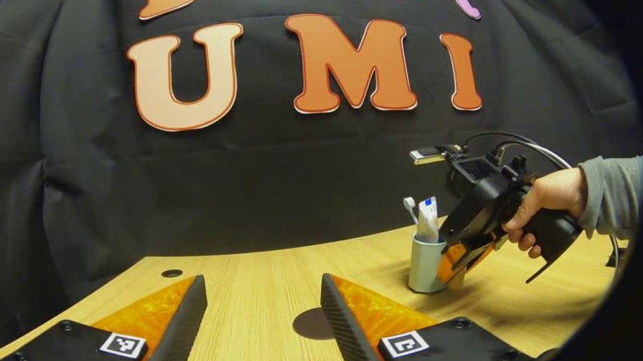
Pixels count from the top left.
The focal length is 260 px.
Is pixel (400, 325) farther from the camera than pixel (364, 237), or is it the other way around?
Answer: Pixel (364, 237).
Is pixel (133, 6) farther from the camera than pixel (431, 31), or is it the other way around?
Answer: Pixel (431, 31).
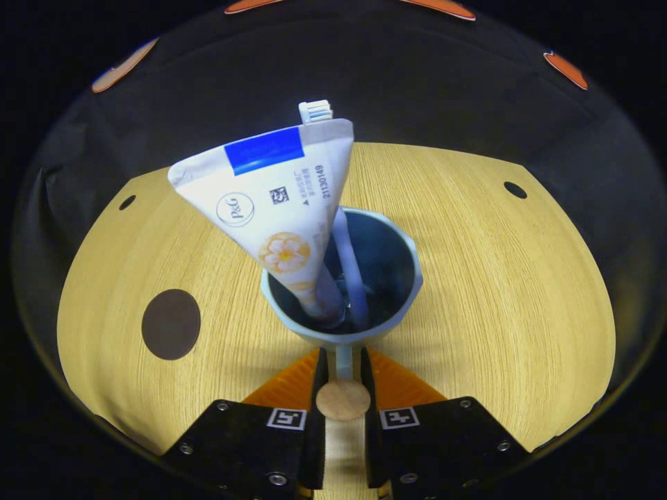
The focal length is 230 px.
Is pixel (474, 190) farther from the camera than pixel (446, 235), or is it the other way around?
Answer: Pixel (474, 190).
Is pixel (453, 221) farther from the camera than pixel (440, 115), or is it the other way around?
Answer: Pixel (440, 115).
